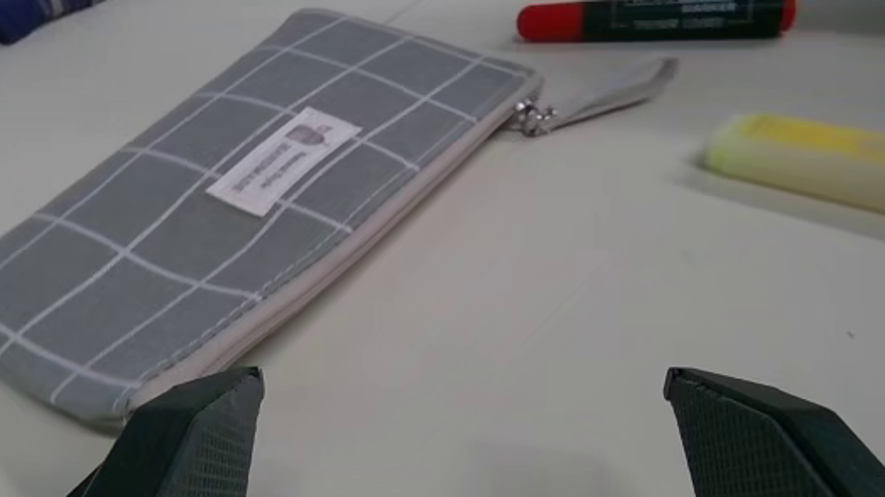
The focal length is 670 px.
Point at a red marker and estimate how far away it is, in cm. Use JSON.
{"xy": [725, 14], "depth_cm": 29.8}
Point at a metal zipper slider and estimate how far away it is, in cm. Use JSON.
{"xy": [642, 81], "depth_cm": 27.0}
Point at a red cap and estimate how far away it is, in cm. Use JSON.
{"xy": [541, 22], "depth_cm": 32.2}
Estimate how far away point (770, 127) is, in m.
0.22
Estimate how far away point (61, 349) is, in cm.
18.8
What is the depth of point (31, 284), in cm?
21.1
